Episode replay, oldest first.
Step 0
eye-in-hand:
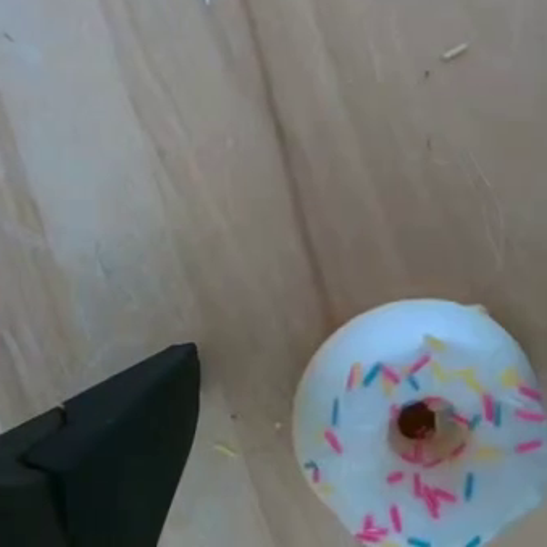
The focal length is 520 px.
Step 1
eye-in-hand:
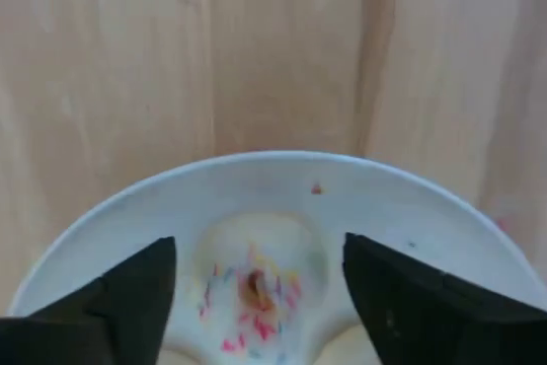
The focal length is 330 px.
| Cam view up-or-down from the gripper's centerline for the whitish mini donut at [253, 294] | down |
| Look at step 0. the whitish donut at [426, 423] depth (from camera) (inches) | 4 |
